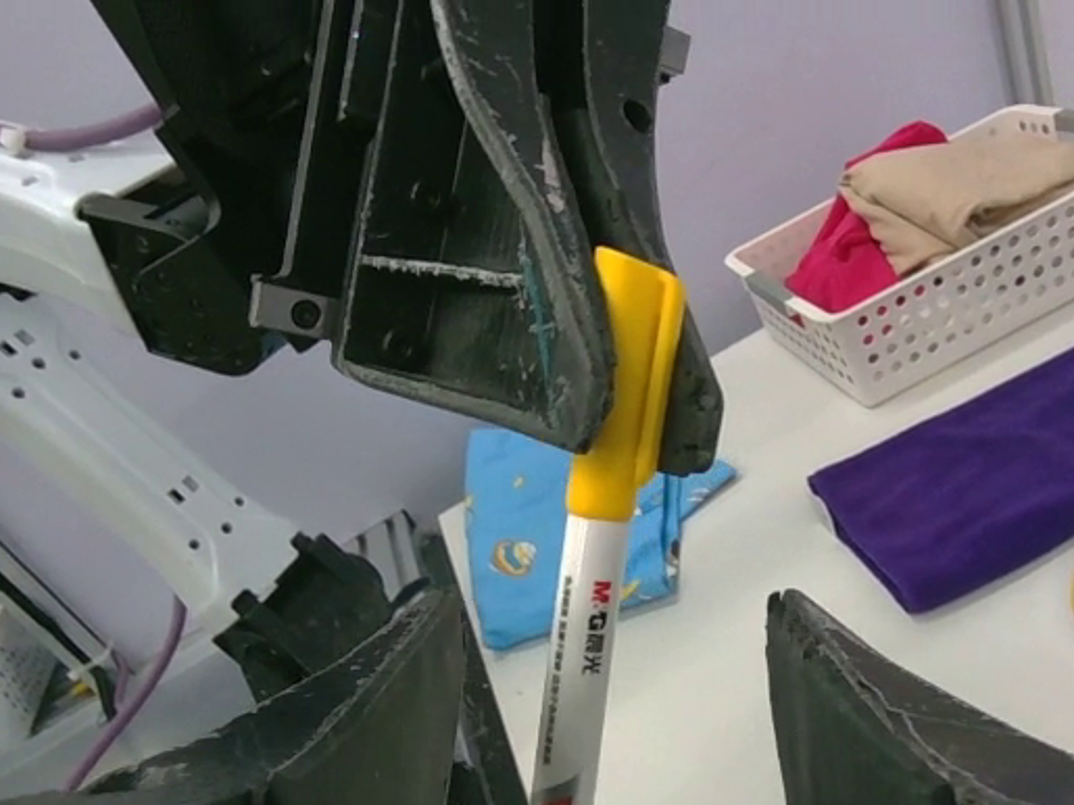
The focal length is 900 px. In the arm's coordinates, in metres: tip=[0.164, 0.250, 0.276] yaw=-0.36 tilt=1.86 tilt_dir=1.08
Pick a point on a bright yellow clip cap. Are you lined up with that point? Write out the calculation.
Bright yellow clip cap: at (643, 290)
Spot straight below the gripper: (613, 604)
Offset right in the image ≈ 0.023 m
Offset up in the image ≈ 0.013 m
Image right, in the arm's axes = (cos(yaw), sin(yaw)) = (cos(-0.36), sin(-0.36)) = (0.936, -0.352)
Image up, in the arm's axes = (-sin(yaw), cos(yaw)) = (0.352, 0.936)
Move = offset right × image right + offset up × image up = 0.023 × (0.936, -0.352) + 0.013 × (0.352, 0.936) = (0.026, 0.004) m
New position = tip + move = (0.164, 0.250) + (0.026, 0.004) = (0.190, 0.254) m
Length of the move = √(0.026² + 0.004²) = 0.026 m
Lined up (within 0.02 m)? 0.026 ≥ 0.02, so no
